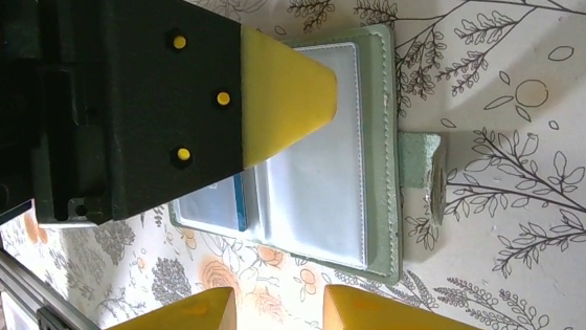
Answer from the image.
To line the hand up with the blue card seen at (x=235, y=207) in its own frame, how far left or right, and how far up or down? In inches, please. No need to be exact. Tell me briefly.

Move 1 in left and 2 in down.

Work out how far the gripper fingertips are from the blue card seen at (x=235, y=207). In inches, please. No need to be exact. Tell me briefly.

Looks like 5 in.

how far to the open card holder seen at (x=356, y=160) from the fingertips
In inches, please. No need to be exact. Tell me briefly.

approx 3 in

